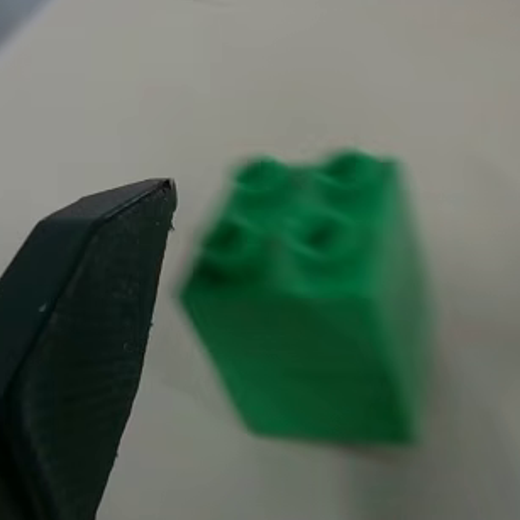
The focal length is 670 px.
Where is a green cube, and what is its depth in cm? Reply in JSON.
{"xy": [309, 295], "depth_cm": 10.5}
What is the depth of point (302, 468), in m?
0.122
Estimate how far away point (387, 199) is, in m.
0.122
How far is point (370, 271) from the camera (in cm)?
10.7
